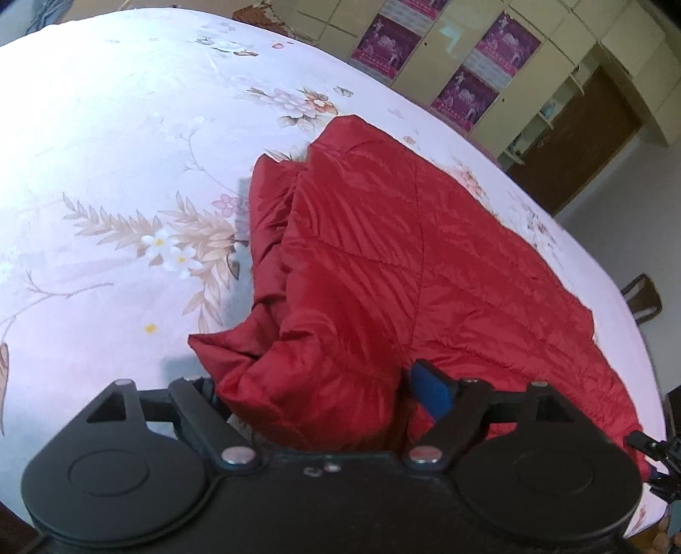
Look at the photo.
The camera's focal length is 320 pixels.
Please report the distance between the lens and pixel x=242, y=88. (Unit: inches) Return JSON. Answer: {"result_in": 12.1}
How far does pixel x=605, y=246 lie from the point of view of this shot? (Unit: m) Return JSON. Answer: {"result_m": 2.219}
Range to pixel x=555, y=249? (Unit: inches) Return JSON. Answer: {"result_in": 23.4}
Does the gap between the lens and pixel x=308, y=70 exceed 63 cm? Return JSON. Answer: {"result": false}
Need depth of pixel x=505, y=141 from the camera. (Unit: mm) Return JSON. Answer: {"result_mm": 2183}
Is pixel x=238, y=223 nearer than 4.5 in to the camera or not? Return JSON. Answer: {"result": false}
